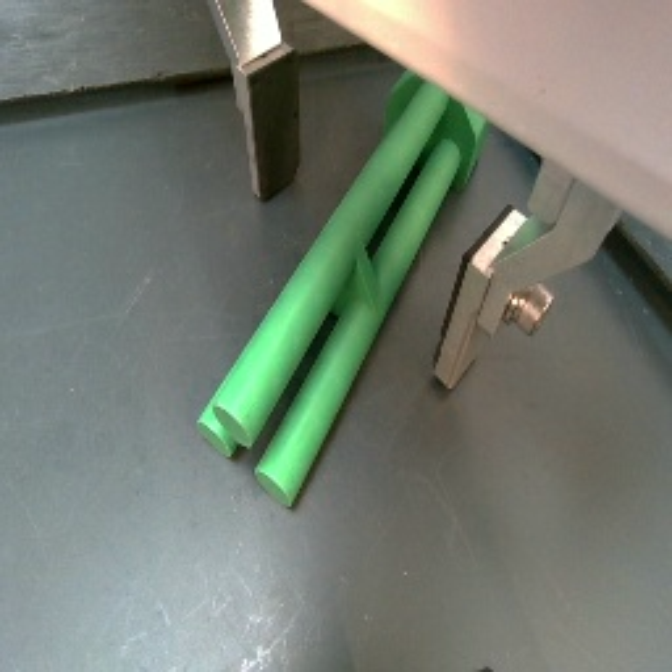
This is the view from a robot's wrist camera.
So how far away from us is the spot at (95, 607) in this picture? ~10 cm.
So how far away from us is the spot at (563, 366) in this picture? ~14 cm.
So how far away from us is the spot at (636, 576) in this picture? ~11 cm.
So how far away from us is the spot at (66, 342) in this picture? ~13 cm.
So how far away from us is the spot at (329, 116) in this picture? ~20 cm.
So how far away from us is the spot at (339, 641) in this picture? ~10 cm.
